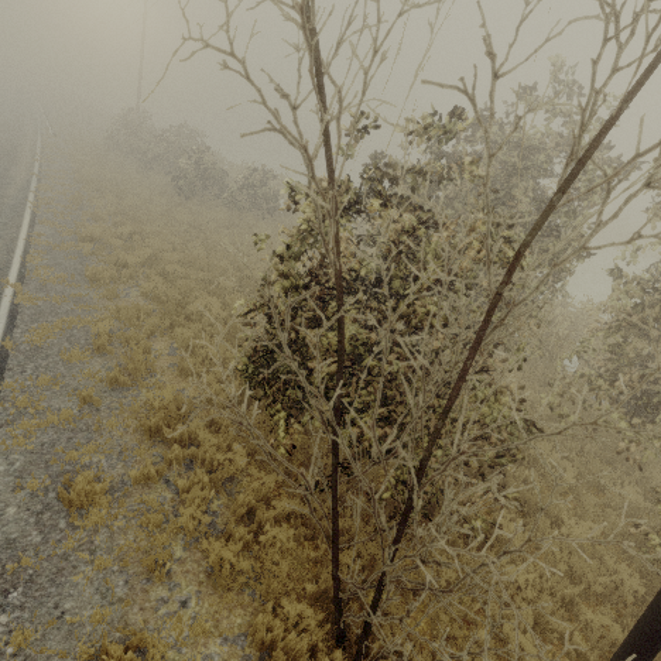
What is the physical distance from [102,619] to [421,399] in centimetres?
439

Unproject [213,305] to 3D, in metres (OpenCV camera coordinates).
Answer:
(-3.15, -0.72, 12.26)

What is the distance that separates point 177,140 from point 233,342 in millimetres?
22990

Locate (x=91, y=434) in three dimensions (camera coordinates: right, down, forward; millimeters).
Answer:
(-4071, 1725, 7905)

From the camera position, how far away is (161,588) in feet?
19.3

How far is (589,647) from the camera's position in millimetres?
6158

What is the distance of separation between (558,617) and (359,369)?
14.0ft

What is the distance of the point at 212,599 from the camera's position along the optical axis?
5.88 meters

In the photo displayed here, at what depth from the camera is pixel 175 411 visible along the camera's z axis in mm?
8146

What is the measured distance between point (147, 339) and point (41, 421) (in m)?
3.37

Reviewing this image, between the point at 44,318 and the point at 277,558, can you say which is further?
the point at 44,318

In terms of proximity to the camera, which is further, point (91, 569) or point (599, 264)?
point (599, 264)

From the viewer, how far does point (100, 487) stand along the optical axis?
672cm

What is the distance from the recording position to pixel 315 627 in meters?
5.66

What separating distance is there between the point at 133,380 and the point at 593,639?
343 inches

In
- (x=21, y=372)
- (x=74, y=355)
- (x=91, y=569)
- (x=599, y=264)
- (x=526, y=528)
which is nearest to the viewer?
(x=91, y=569)

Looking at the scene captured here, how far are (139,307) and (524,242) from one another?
32.8 ft

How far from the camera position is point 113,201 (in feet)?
66.1

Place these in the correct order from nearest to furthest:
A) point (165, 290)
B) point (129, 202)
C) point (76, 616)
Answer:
point (76, 616) < point (165, 290) < point (129, 202)

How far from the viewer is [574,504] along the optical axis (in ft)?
29.3

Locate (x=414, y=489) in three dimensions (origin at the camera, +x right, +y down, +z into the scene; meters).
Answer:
(0.79, 1.47, 4.39)

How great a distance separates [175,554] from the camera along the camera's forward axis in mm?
6300

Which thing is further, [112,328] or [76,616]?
[112,328]
